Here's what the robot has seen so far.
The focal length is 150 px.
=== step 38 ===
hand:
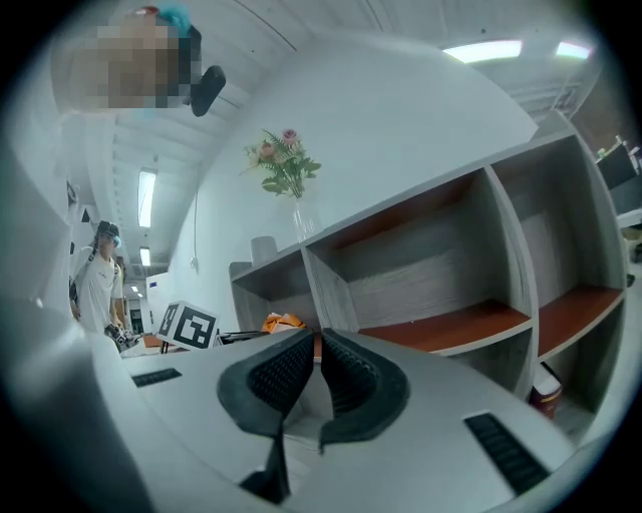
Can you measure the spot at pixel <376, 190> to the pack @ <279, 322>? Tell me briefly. Somewhere around 400 mm.
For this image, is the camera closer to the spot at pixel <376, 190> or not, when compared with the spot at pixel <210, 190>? Yep.
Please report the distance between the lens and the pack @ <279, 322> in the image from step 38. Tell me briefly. 350 mm from the camera.
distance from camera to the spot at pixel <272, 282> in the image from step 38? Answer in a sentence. It's 441 mm away.
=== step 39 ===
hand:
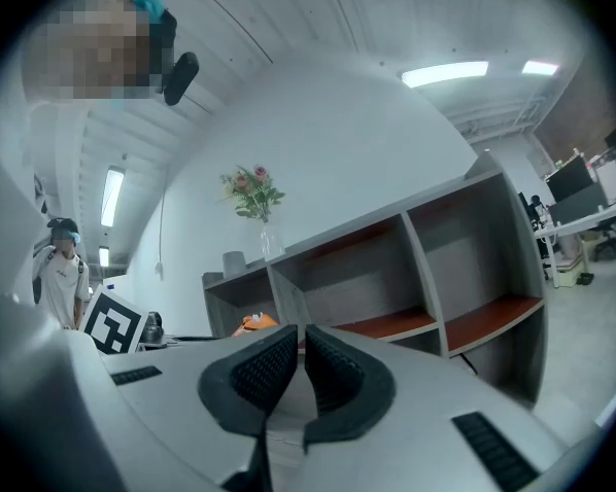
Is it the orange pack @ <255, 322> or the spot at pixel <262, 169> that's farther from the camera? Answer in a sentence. It's the spot at pixel <262, 169>.
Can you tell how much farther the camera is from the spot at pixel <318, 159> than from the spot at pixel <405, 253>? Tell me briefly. By about 172 mm.
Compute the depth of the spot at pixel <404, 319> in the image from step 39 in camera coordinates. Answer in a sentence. The camera is 287 mm from the spot at pixel <404, 319> in the image from step 39.
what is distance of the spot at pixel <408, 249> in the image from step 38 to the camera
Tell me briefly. Around 292 mm.
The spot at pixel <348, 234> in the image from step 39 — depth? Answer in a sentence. It's about 307 mm away.
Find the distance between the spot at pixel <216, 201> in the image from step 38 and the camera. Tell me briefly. Approximately 911 mm.
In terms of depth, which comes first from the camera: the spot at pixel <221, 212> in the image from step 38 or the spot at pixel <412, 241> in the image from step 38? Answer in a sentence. That's the spot at pixel <412, 241> in the image from step 38.
